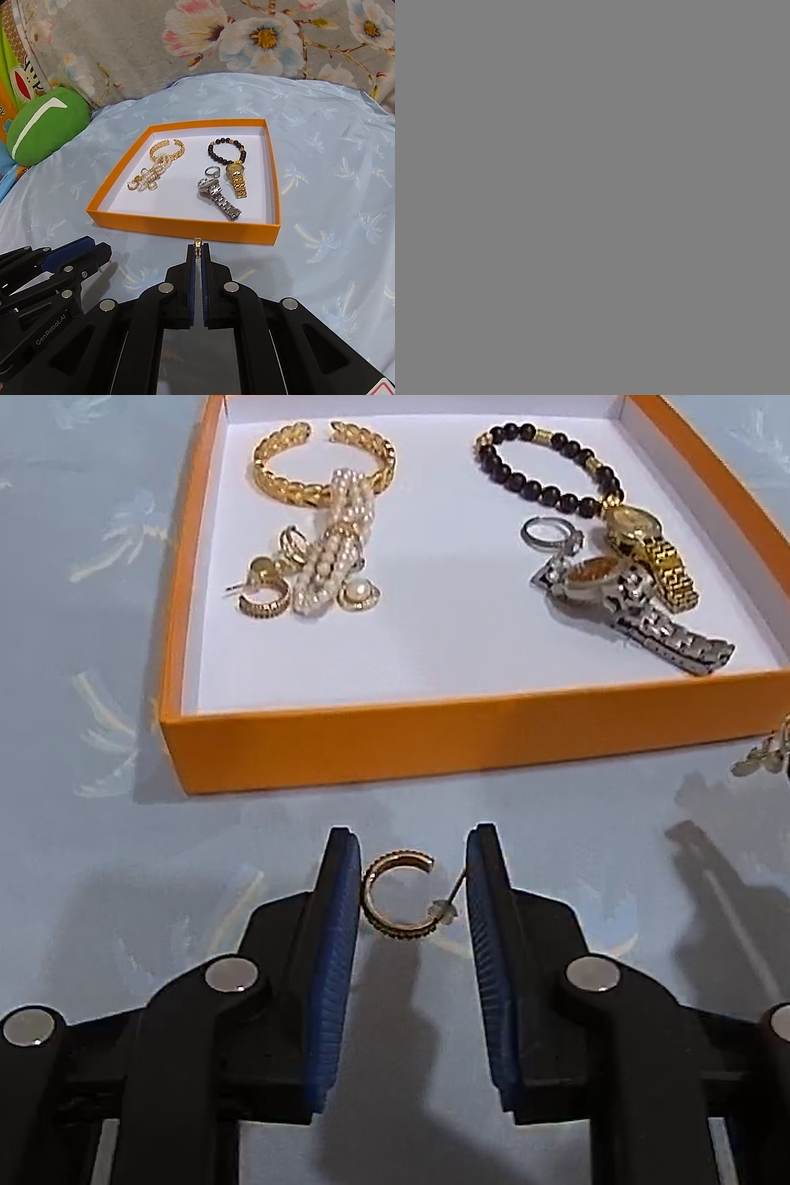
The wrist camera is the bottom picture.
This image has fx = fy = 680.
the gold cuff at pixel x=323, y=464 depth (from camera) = 26cm.
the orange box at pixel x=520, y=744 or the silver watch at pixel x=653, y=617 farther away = The silver watch.
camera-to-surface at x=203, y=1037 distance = 7cm.
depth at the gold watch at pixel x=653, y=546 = 22cm.
